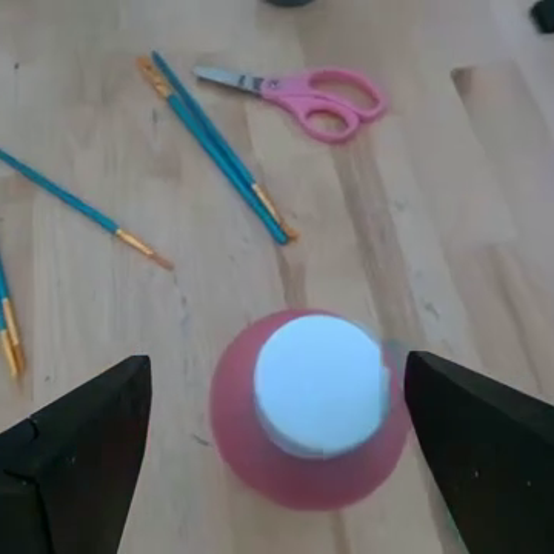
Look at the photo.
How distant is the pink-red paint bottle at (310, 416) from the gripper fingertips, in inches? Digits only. 0.7
